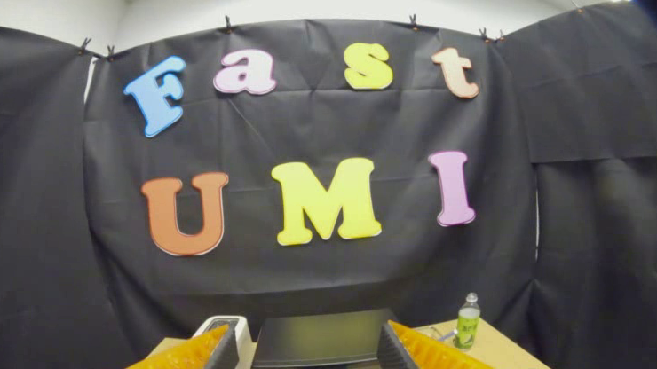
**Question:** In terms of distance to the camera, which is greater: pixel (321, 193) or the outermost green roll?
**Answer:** Can't see any outermost green roll

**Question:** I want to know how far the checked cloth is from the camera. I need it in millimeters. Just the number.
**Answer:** No checked cloth in this image

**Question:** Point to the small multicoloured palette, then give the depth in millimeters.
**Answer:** No small multicoloured palette in view

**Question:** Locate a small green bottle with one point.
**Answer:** (468, 320)

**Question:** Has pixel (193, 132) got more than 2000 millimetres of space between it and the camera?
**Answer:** No

